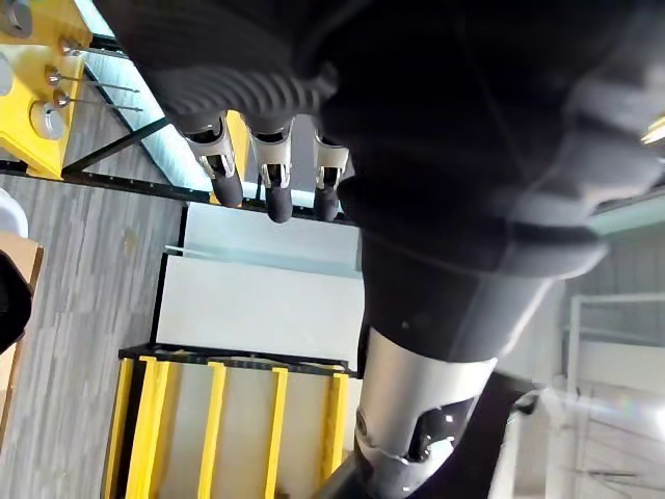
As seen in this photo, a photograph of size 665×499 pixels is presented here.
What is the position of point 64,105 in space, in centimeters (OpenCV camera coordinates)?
(-71.6, -40.2, 80.8)

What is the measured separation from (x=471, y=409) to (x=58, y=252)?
1516 millimetres

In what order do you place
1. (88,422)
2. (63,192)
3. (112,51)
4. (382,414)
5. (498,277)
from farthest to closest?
(88,422) > (63,192) > (112,51) > (382,414) > (498,277)

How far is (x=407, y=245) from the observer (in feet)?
0.215

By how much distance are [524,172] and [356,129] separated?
0.036 meters

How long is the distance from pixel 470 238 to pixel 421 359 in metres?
0.035

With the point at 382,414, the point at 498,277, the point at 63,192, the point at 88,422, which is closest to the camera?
the point at 498,277

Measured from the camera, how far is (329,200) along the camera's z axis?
0.173 metres

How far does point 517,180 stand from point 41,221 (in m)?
1.441

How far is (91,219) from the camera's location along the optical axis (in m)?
1.327

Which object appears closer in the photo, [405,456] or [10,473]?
[405,456]

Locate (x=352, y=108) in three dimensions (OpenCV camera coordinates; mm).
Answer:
(2, -33, 68)

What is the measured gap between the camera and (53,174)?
0.823m

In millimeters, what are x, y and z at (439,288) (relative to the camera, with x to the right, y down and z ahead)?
(21, 6, 67)

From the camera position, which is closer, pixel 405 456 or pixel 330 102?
pixel 330 102

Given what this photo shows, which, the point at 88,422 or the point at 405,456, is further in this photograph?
the point at 88,422

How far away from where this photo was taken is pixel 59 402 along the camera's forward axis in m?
1.261

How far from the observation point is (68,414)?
1.317m

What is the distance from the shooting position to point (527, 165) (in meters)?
0.061

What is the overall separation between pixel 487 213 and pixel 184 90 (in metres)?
0.089

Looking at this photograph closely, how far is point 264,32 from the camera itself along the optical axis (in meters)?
0.068

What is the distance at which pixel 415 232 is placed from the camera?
63 mm

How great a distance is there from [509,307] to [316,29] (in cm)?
7.2
